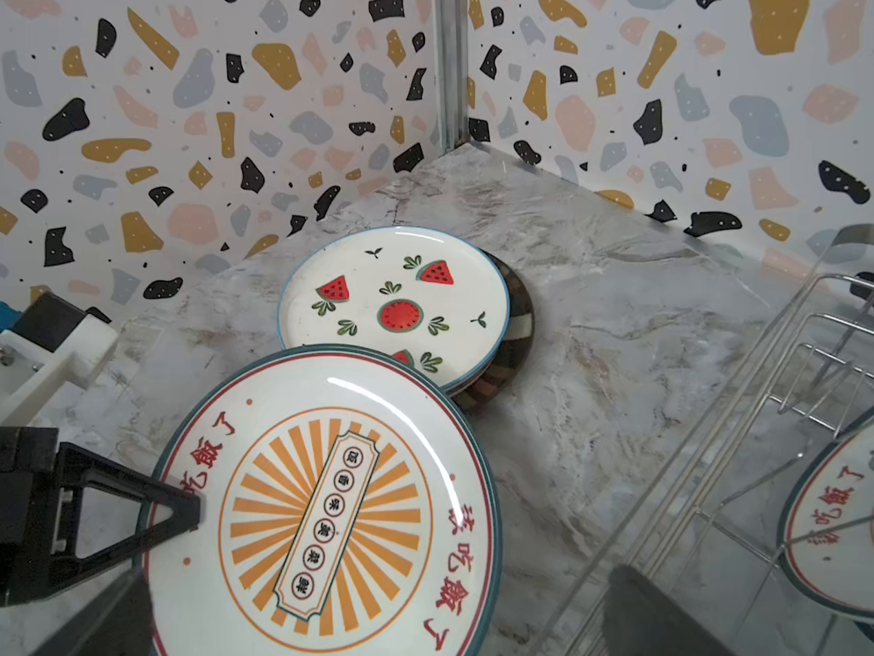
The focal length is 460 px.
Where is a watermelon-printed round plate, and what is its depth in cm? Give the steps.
Location: (401, 291)
Edge pixels: (296, 271), (506, 328)
Span in the image = √((506 - 296)² + (328 - 271)²) = 218 px
True span ≈ 20.3 cm
Distance = focal length × true span / span in the image = 460 × 20.3 / 218 = 42.8 cm
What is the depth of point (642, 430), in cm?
34.4
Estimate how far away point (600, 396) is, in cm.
36.8
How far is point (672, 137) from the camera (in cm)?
48.0
